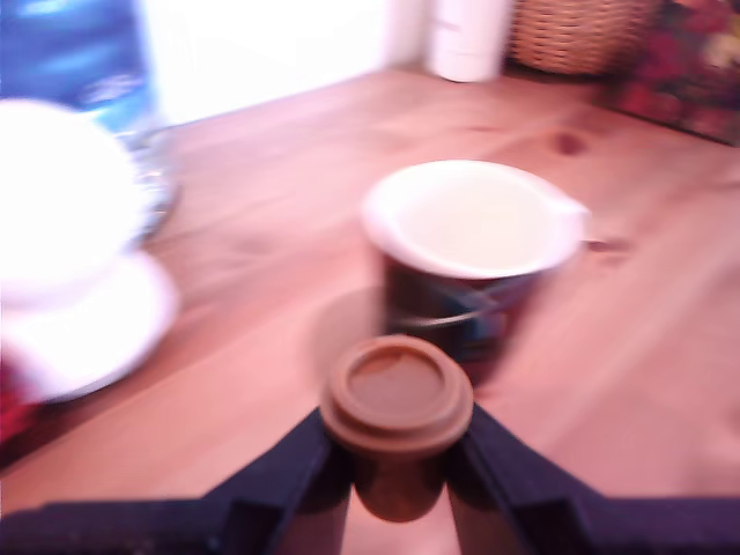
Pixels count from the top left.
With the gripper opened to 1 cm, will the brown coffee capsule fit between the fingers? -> no
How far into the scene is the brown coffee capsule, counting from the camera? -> 9.9 cm
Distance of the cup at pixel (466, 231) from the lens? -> 25.2 cm
